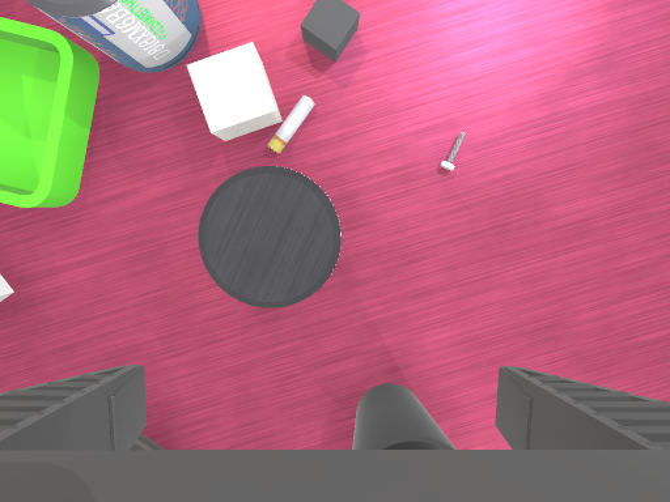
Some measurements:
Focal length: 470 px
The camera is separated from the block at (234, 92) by 11.6 inches.
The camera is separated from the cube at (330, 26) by 12.0 inches.
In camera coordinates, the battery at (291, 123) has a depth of 13.0 inches.
